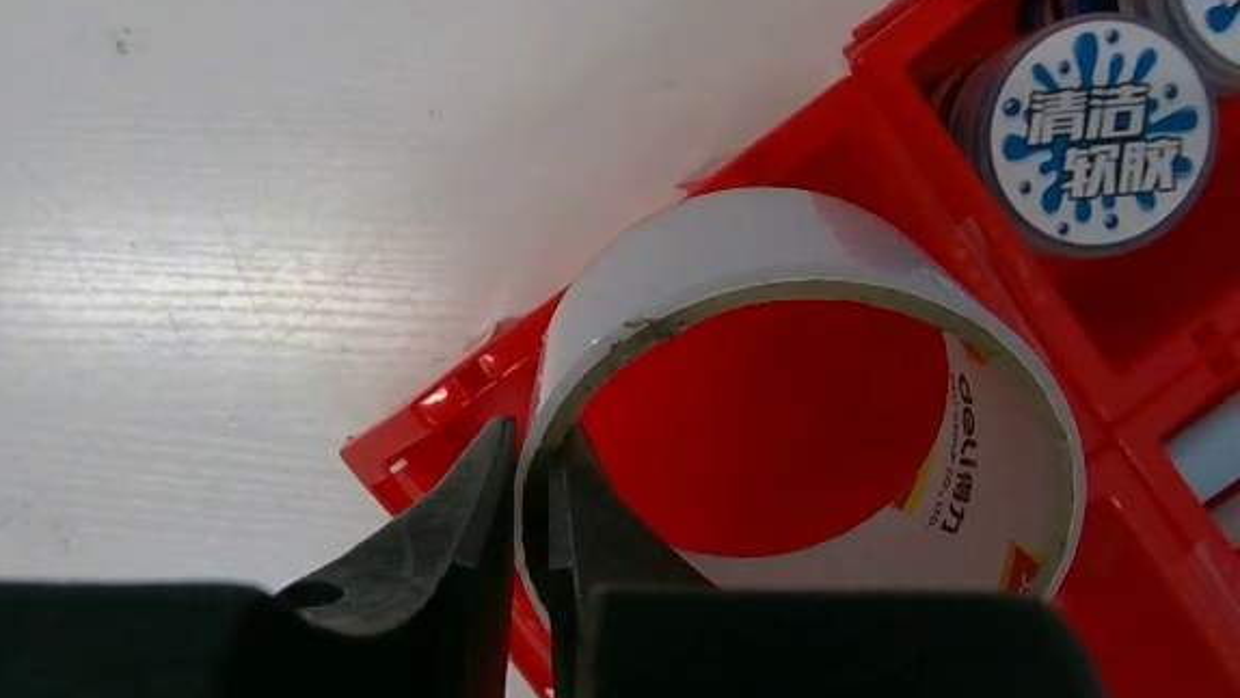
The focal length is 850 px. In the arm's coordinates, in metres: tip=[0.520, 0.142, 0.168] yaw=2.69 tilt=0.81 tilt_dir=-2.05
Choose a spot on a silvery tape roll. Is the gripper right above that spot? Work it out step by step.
Silvery tape roll: at (729, 249)
Going straight down, the gripper lands at: (540, 385)
Offset right in the picture ≈ 0.030 m
Offset up in the picture ≈ 0.032 m
Picture right, in the arm's axes = (cos(yaw), sin(yaw)) = (cos(2.69), sin(2.69)) = (-0.900, 0.436)
Picture up, in the arm's axes = (-sin(yaw), cos(yaw)) = (-0.436, -0.900)
Move = offset right × picture right + offset up × picture up = 0.030 × (-0.900, 0.436) + 0.032 × (-0.436, -0.900) = (-0.041, -0.016) m
New position = tip + move = (0.520, 0.142) + (-0.041, -0.016) = (0.479, 0.126) m
Distance to move = √((-0.041)² + (-0.016)²) = 0.044 m
Lined up (within 0.02 m)? 0.044 ≥ 0.02, so no
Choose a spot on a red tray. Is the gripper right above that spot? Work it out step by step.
Red tray: at (1150, 593)
Going straight down, the gripper lands at: (540, 385)
Offset right in the picture ≈ 0.172 m
Offset up in the picture ≈ -0.061 m
Picture right, in the arm's axes = (cos(yaw), sin(yaw)) = (cos(2.69), sin(2.69)) = (-0.900, 0.436)
Picture up, in the arm's axes = (-sin(yaw), cos(yaw)) = (-0.436, -0.900)
Move = offset right × picture right + offset up × picture up = 0.172 × (-0.900, 0.436) + (-0.061) × (-0.436, -0.900) = (-0.128, 0.130) m
New position = tip + move = (0.520, 0.142) + (-0.128, 0.130) = (0.392, 0.272) m
Distance to move = √((-0.128)² + 0.130²) = 0.182 m
Lined up (within 0.02 m)? 0.182 ≥ 0.02, so no
